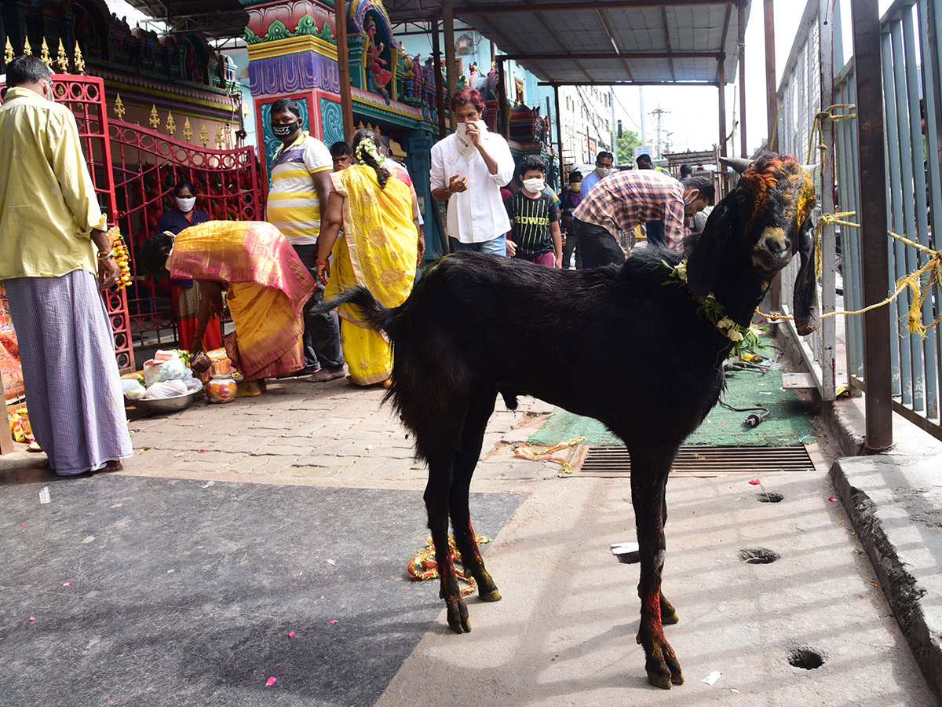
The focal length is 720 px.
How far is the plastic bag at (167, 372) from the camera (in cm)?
611.3
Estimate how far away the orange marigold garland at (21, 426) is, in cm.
527.3
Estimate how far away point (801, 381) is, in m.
4.887
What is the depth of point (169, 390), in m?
5.996
